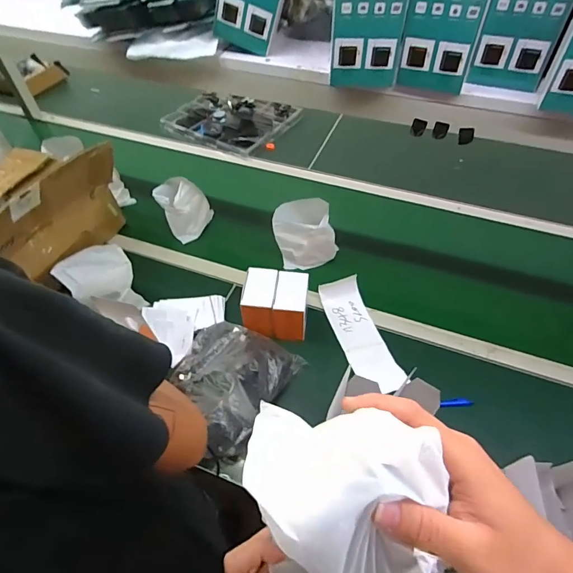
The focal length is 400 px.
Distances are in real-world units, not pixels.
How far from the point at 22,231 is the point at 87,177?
0.17 metres

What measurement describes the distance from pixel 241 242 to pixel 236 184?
0.618 feet

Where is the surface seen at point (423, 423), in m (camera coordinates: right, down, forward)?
(0.087, 0.087, 0.254)

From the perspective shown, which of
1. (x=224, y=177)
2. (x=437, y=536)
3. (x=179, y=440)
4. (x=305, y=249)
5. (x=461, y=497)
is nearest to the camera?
(x=437, y=536)

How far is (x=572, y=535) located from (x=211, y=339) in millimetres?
686

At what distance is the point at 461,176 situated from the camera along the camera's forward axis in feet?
4.24

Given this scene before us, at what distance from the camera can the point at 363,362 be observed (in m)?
0.81

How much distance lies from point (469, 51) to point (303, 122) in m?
0.97

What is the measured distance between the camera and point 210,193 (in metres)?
1.23

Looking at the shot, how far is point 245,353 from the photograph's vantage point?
0.76 meters

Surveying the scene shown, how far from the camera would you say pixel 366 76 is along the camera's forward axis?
0.53m

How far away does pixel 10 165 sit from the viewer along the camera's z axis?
96.1cm

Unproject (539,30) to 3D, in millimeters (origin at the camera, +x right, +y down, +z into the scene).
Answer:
(293, -296, 462)

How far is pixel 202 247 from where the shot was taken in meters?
1.29

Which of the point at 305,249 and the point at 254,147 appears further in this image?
the point at 254,147

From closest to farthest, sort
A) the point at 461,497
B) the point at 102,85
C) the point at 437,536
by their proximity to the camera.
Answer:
the point at 437,536 < the point at 461,497 < the point at 102,85

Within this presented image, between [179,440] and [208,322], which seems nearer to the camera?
[179,440]

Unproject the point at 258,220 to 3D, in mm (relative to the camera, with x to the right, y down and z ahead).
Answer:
(-92, -217, 1308)

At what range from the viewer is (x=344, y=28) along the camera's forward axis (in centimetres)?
48.0

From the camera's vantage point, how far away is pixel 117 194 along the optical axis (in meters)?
1.12

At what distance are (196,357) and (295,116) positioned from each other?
3.162 ft

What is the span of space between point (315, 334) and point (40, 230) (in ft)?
2.07
